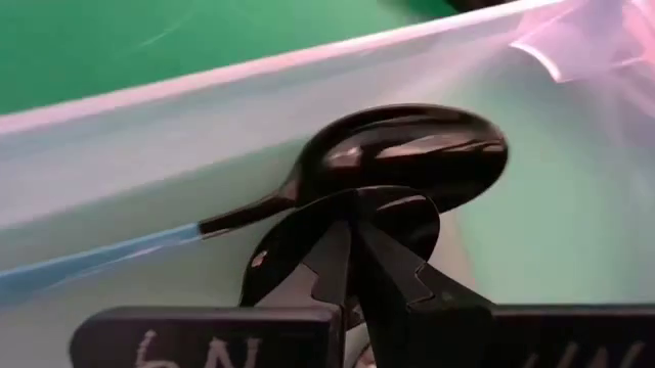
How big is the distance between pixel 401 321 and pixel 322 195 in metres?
0.048

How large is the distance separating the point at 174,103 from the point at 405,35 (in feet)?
0.294

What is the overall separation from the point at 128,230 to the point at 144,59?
5.3cm

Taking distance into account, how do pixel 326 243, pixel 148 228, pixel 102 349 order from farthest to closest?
1. pixel 148 228
2. pixel 326 243
3. pixel 102 349

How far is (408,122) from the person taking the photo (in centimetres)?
10.9

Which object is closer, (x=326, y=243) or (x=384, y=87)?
(x=326, y=243)

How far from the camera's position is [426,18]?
0.134 m

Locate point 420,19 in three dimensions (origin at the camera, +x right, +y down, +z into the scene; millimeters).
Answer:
(38, -65, 133)

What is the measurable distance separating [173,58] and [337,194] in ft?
0.218

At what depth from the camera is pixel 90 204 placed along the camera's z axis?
101 millimetres

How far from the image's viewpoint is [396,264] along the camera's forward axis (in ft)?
0.247

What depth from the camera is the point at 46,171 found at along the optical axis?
9.7 centimetres

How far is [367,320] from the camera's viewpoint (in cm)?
8.9

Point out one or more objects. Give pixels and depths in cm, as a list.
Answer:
- blue-handled spoon (398, 153): 10.5 cm

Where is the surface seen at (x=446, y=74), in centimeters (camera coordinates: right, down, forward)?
(5.4, -4.8, 14.7)

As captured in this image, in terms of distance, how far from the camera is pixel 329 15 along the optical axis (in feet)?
0.393

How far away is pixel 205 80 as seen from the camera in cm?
10.7

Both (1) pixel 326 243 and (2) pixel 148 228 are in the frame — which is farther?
(2) pixel 148 228
